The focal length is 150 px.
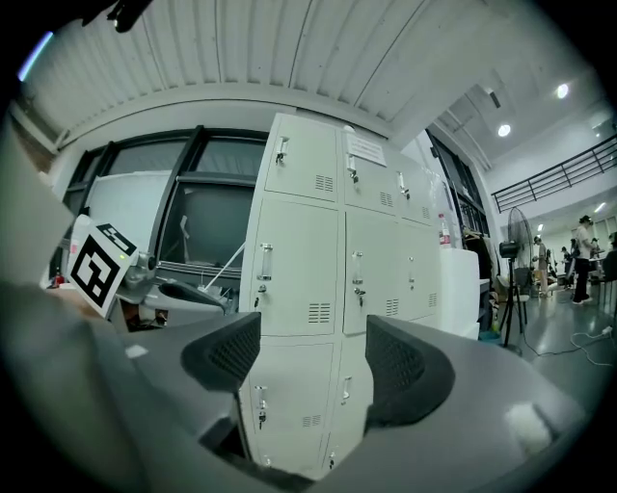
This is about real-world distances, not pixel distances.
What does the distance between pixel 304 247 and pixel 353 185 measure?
0.33 meters

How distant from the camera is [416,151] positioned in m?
1.60

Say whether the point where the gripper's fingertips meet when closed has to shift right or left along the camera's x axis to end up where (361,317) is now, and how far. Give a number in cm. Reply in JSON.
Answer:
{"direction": "right", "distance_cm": 18.1}

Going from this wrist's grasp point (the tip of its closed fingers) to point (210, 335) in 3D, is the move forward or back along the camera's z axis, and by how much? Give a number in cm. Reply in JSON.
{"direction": "back", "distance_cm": 6.3}

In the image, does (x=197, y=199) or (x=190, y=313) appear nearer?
(x=190, y=313)

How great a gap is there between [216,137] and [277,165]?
1.61 metres

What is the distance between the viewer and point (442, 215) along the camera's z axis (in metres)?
0.73

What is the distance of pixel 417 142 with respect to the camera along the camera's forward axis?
1.70 m

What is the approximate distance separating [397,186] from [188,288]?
33.11 inches

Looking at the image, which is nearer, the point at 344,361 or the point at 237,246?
the point at 344,361

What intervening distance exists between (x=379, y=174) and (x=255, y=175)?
46.44 inches

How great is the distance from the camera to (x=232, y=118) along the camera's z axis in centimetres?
115.3

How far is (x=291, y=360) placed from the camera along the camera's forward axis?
375 mm

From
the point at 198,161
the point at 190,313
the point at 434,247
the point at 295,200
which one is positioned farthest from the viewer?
the point at 198,161

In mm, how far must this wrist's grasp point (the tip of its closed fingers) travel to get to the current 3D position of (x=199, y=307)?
134

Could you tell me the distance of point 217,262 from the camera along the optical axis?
1151 millimetres

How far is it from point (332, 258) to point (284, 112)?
5.106 feet

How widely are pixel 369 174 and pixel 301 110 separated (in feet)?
4.24

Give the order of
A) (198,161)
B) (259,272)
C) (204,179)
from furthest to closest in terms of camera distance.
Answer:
(198,161) > (204,179) > (259,272)

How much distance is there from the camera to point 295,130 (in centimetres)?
54.1

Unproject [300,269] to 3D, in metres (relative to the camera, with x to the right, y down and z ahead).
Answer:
(-0.030, 0.075, 0.437)

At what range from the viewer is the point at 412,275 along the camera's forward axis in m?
0.55

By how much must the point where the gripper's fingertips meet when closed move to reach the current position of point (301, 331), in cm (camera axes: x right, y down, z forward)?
(-2.0, 21.0, 29.4)

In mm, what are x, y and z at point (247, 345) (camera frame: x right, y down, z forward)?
(-34, 54, 66)

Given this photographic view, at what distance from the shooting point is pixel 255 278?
1.310 feet

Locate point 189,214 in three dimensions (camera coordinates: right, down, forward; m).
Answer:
(-1.129, -0.284, 1.119)
